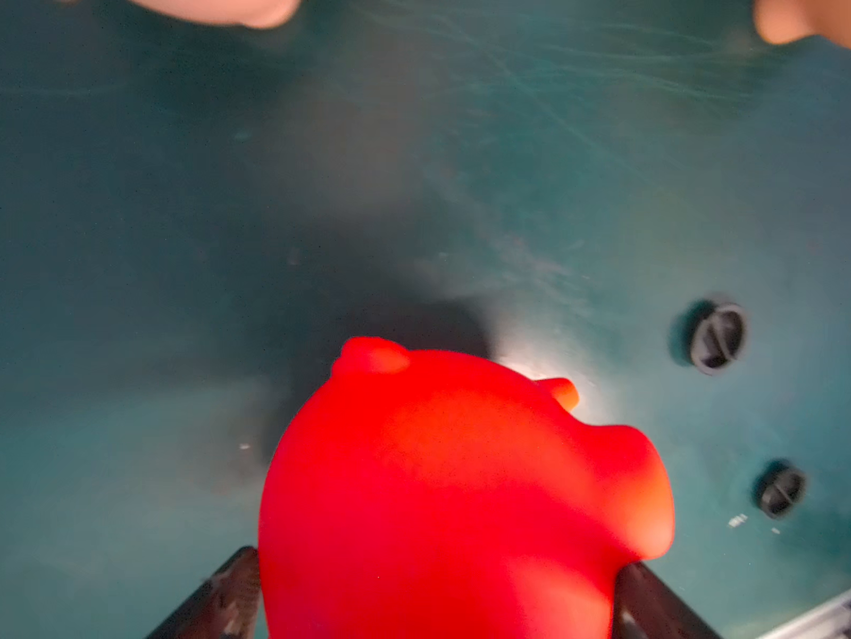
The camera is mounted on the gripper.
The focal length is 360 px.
The straight-line distance between the gripper tips and the red piggy bank at pixel x=457, y=513 is 22mm.
